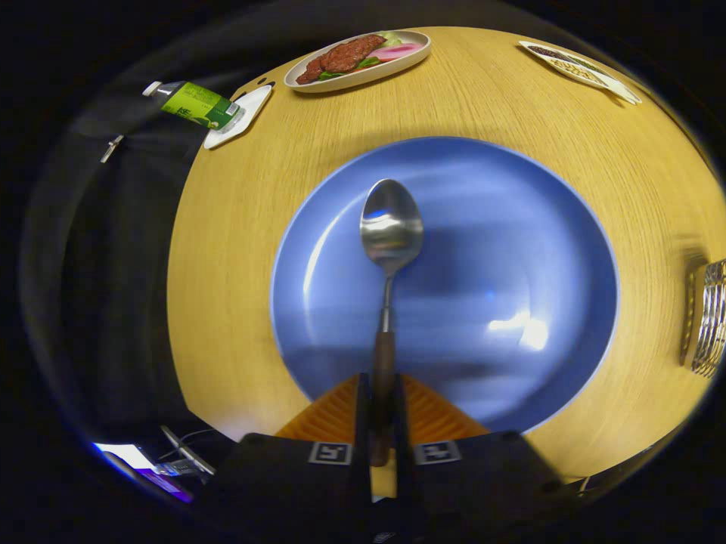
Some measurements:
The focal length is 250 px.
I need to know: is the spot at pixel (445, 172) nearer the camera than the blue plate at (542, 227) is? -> No
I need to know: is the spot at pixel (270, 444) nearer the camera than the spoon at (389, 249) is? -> Yes
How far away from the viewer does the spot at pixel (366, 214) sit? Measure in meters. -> 0.155 m
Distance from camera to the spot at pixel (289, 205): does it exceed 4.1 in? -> Yes
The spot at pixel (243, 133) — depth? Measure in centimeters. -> 28.2 cm
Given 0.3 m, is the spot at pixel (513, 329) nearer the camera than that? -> Yes
